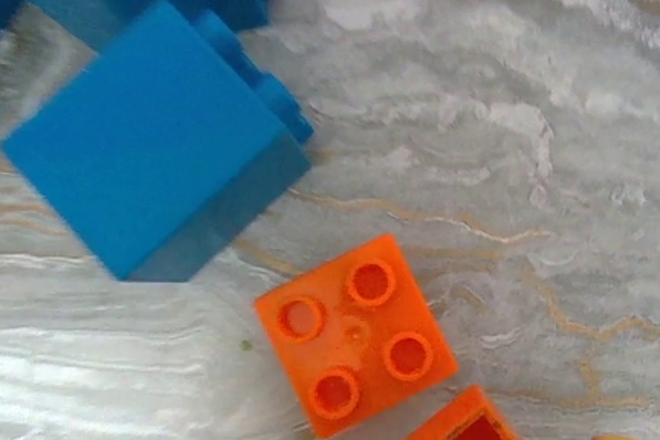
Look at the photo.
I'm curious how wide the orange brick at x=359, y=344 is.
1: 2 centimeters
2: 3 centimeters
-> 2
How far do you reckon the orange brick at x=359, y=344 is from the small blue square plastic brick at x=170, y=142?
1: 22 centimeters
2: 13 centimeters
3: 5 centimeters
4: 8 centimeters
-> 3
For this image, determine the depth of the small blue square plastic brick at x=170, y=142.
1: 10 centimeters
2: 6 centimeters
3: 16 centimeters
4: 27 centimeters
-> 1
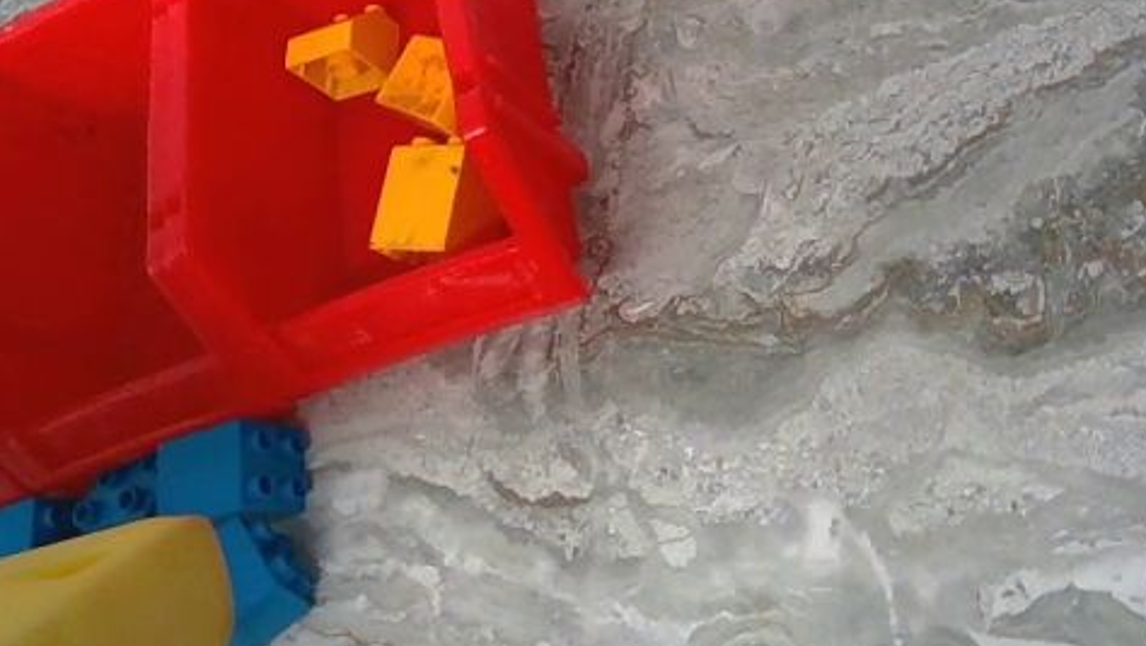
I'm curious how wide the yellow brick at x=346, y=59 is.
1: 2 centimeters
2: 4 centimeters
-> 2
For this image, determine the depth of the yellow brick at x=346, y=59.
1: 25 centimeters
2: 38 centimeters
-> 2
